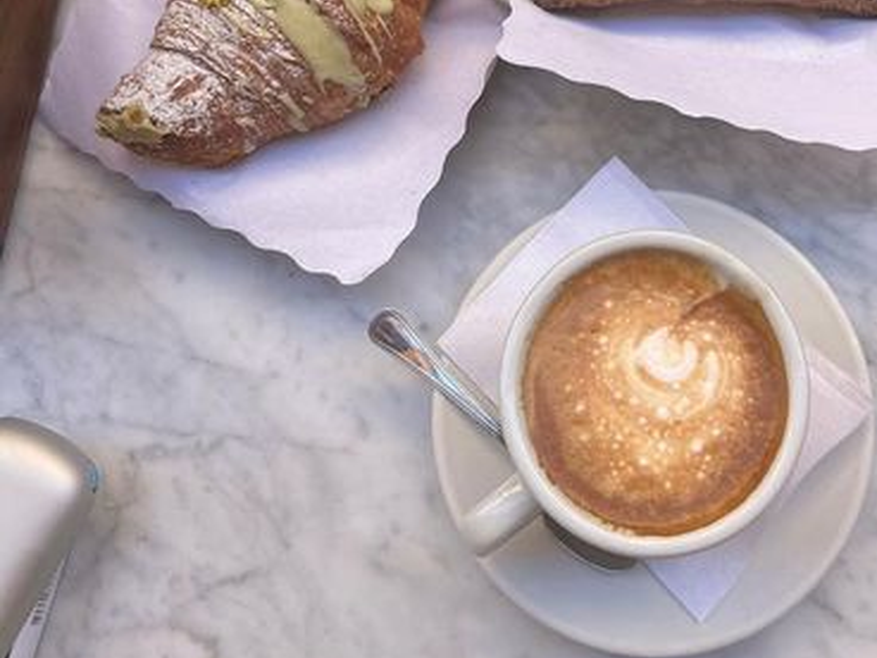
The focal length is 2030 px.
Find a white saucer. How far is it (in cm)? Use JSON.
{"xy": [780, 537], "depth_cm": 65.9}
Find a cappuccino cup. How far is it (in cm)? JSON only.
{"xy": [647, 399], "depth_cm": 63.3}
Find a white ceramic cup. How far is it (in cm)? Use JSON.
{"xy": [549, 494], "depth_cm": 61.3}
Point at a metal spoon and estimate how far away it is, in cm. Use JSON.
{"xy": [470, 406], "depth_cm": 64.2}
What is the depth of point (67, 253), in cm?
73.5
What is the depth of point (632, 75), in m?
0.723
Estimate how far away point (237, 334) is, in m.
0.718
